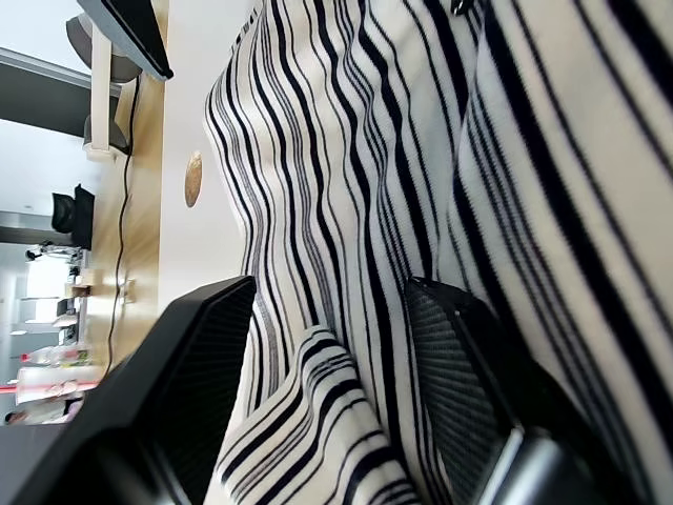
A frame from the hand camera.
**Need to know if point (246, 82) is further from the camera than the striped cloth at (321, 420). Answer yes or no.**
Yes

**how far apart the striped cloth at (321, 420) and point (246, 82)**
Approximately 18.0cm.

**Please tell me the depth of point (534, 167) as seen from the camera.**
Its depth is about 7.3cm.

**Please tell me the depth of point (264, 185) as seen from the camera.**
Close to 16.9cm.

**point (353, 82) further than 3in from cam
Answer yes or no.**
Yes

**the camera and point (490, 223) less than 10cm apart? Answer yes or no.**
Yes

